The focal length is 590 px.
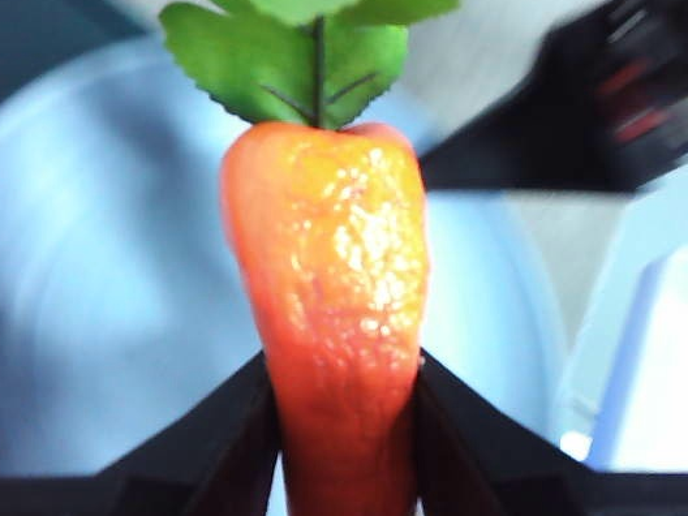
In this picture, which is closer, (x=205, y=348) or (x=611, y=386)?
(x=205, y=348)

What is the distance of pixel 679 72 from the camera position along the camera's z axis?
0.171m

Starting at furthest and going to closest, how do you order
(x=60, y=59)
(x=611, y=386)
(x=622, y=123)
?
(x=611, y=386)
(x=60, y=59)
(x=622, y=123)

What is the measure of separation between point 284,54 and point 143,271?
153 millimetres

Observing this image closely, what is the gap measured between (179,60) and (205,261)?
0.144 meters

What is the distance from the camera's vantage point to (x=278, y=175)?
0.099 meters

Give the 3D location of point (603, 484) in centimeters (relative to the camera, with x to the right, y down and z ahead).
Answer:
(3.2, 2.7, 7.3)

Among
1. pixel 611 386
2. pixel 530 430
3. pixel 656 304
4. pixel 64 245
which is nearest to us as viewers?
pixel 530 430

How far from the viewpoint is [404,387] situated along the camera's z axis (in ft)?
0.359

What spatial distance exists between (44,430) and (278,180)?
0.159 m

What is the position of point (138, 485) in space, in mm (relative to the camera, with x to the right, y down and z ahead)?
(-28, 31, 83)

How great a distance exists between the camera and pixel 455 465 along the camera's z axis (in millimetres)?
94

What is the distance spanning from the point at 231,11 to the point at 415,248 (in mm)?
55

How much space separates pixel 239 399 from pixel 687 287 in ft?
1.110

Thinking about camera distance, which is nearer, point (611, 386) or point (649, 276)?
point (611, 386)

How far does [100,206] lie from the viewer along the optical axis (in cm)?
23.5

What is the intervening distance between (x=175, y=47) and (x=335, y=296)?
0.056m

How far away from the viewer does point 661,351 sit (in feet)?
1.089

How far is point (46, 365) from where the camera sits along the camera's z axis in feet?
0.696

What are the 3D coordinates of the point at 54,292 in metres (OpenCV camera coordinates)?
(-0.107, 0.013, 0.220)

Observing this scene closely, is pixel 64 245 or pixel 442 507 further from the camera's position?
pixel 64 245

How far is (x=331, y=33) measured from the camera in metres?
0.103

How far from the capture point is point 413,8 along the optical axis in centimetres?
10.3
